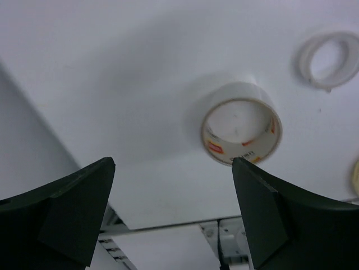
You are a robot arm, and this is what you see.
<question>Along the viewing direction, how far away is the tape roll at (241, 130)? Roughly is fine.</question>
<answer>The tape roll at (241, 130) sits 28 cm from the camera.</answer>
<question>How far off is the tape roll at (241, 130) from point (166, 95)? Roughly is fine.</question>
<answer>Point (166, 95) and the tape roll at (241, 130) sit about 10 cm from each other.</answer>
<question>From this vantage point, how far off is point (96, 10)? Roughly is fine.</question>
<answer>The camera depth at point (96, 10) is 24 cm.</answer>
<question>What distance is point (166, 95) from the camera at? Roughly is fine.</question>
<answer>The depth of point (166, 95) is 27 cm.</answer>
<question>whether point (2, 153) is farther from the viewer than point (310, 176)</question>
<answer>Yep.</answer>
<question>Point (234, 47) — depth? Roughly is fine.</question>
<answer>The distance between the lens and point (234, 47) is 23 cm.</answer>
